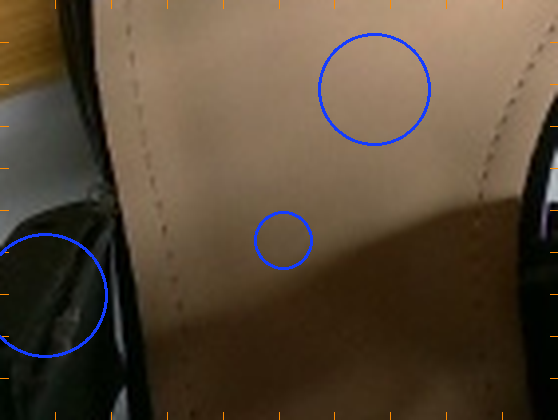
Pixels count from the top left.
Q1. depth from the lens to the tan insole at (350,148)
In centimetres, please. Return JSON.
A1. {"answer_cm": 9.3}

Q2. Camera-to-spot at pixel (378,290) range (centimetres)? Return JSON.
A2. {"answer_cm": 9.2}

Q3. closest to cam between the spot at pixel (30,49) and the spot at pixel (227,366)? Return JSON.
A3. {"answer": "spot at pixel (227,366)"}

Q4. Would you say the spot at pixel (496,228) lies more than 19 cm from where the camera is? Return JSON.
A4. {"answer": false}

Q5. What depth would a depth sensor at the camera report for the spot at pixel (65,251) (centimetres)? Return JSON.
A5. {"answer_cm": 8.6}

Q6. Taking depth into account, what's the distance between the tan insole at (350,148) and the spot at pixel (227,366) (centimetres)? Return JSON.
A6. {"answer_cm": 2.7}

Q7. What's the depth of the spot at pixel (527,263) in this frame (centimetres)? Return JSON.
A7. {"answer_cm": 9.5}

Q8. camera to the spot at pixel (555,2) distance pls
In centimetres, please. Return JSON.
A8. {"answer_cm": 9.4}

